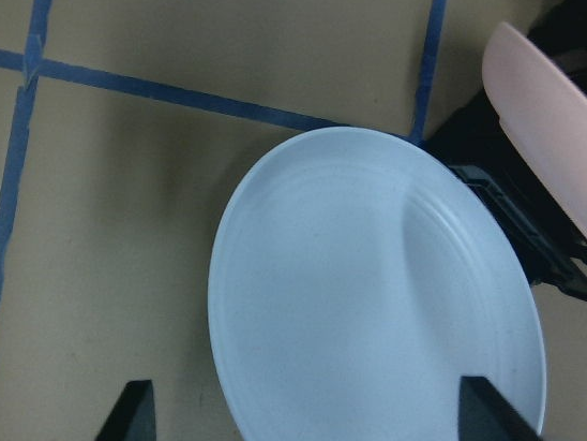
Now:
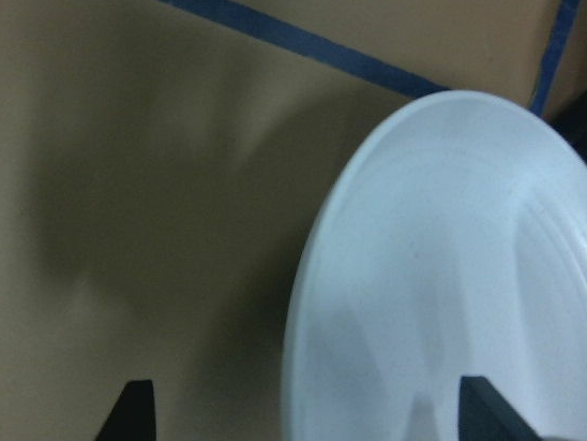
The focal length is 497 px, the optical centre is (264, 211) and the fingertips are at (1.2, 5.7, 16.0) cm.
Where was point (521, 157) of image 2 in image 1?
[396, 165]
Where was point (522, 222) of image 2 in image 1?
[407, 209]
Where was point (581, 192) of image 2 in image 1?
[448, 185]
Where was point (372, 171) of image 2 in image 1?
[273, 180]
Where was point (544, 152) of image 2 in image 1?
[413, 160]
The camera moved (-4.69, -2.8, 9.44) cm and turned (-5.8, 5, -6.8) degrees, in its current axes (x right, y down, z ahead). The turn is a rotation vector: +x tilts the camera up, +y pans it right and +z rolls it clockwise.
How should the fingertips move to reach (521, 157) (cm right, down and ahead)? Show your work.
In image 1: (396, 165)
Lens distortion: small
With the camera's turn undone = (396, 165) rotated by (5.8, -5, 6.8) degrees = (359, 129)
Shift in x = 359 − 521 = -162 px
Pixels from centre = 359 − 264 = 95 px
Depth = (focal length × move right − pixels from centre × move ahead) ÷ shift = (497 × (-4.69) − 95 × 9.44) ÷ (-162) = (-2330.93 − 896.8) ÷ (-162) = -3227.73 ÷ (-162) = 19.9 cm
Right of the camera = (x − centre x) × depth ÷ focal length = (521 − 264) × 19.9 ÷ 497 = 10.3 cm
Down from the camera = (y − centre y) × depth ÷ focal length = (157 − 211) × 19.9 ÷ 497 = -2.2 cm
Offset = (right, down, depth) − fingertips = (10.3, -2.2, 19.9) − (1.2, 5.7, 16.0) = (9.1, -7.9, 3.9) cm
Between the fingers? no
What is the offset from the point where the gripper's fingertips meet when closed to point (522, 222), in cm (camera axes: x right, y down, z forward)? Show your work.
In image 1: (407, 209)
Lens distortion: small
With the camera's turn undone = (407, 209) rotated by (5.8, -5, 6.8) degrees = (364, 173)
Shift in x = 364 − 522 = -158 px
Pixels from centre = 364 − 264 = 100 px
Depth = (focal length × move right − pixels from centre × move ahead) ÷ shift = (497 × (-4.69) − 100 × 9.44) ÷ (-158) = (-2330.93 − 944) ÷ (-158) = -3274.93 ÷ (-158) = 20.7 cm
Right of the camera = (x − centre x) × depth ÷ focal length = (522 − 264) × 20.7 ÷ 497 = 10.7 cm
Down from the camera = (y − centre y) × depth ÷ focal length = (222 − 211) × 20.7 ÷ 497 = 0.5 cm
Offset = (right, down, depth) − fingertips = (10.7, 0.5, 20.7) − (1.2, 5.7, 16.0) = (9.5, -5.2, 4.7) cm
Between the fingers? no
